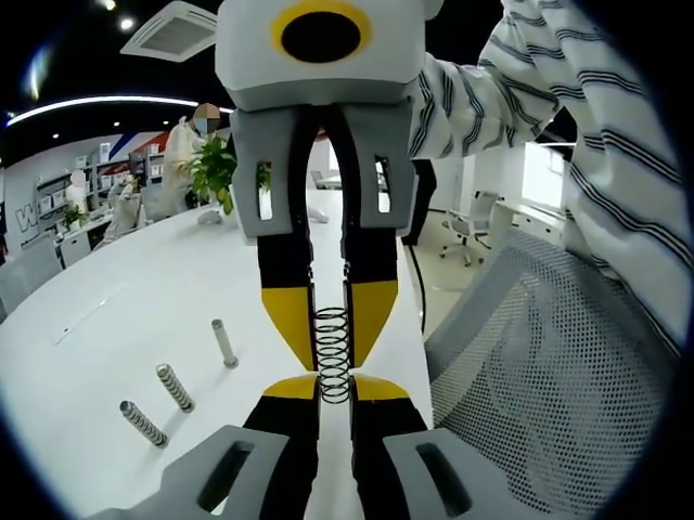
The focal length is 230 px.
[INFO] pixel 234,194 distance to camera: 9 centimeters.
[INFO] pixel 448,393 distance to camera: 21 centimeters.
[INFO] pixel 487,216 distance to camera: 223 centimeters.
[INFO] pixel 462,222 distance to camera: 235 centimeters.
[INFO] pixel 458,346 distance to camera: 22 centimeters.
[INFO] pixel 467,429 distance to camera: 15 centimeters.
